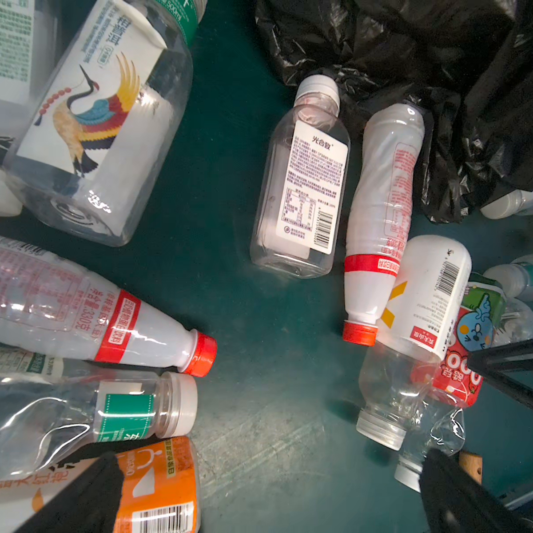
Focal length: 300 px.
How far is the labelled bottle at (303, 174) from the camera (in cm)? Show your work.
Actual span ≈ 6.7 cm
Endpoints: (265, 167), (344, 182)
Span in pixels = √((344 − 265)² + (182 − 167)²) = 80 px
Distance = focal length × actual span / span in pixels = 300 × 6.7 / 80 = 25.1 cm
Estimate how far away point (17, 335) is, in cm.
15.1
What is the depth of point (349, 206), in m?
0.306
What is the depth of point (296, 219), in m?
0.232
